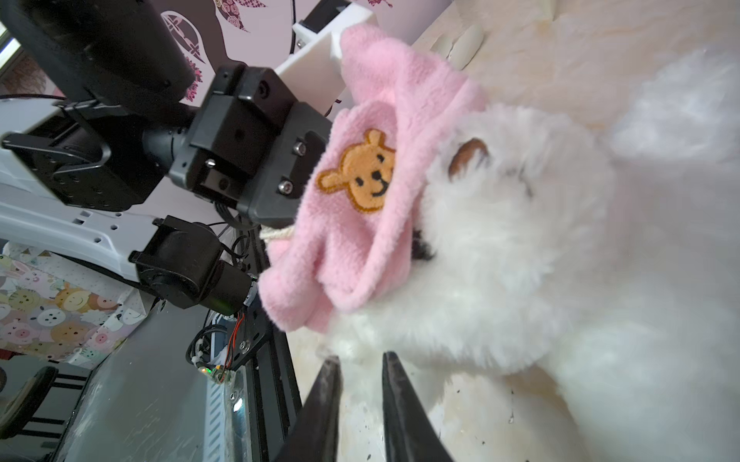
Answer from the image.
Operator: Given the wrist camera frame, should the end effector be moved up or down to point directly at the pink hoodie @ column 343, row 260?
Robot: up
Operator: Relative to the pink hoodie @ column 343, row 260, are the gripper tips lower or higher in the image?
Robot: lower
